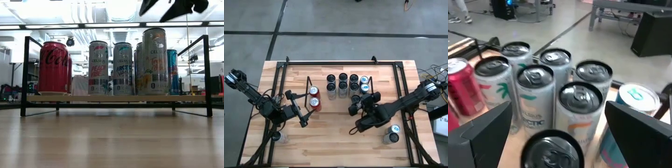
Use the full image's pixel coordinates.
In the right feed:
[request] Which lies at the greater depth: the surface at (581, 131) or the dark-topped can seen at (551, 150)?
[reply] The surface at (581, 131)
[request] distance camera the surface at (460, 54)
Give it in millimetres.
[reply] 598 millimetres
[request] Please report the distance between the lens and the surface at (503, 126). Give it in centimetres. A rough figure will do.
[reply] 9 centimetres
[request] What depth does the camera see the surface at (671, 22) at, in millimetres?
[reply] 2009 millimetres
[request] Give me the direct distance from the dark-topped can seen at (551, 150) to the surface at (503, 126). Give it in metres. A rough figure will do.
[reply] 0.06 metres
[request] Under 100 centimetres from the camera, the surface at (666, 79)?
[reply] No
